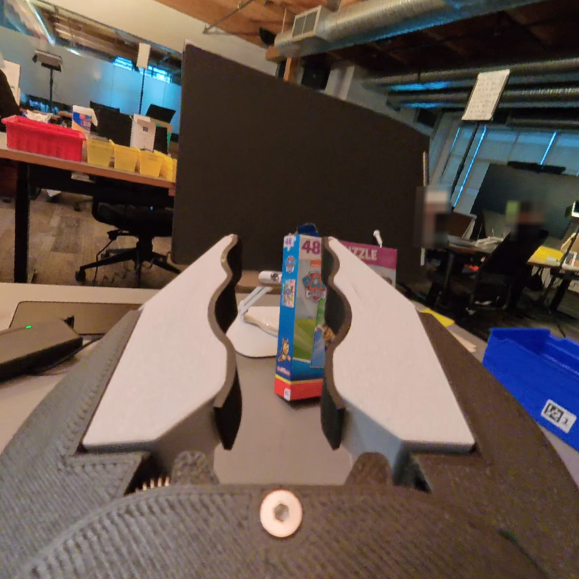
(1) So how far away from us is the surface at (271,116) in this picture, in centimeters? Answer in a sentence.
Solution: Looking through the camera, the surface at (271,116) is about 48.8 centimeters away.
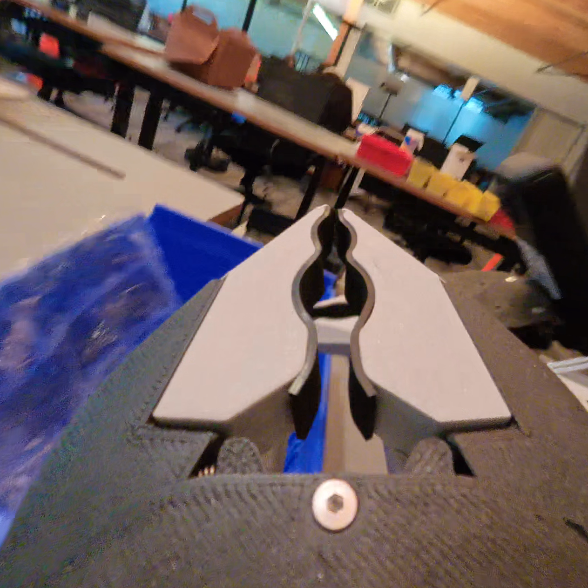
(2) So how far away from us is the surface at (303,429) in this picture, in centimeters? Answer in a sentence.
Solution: Looking through the camera, the surface at (303,429) is about 8.0 centimeters away.
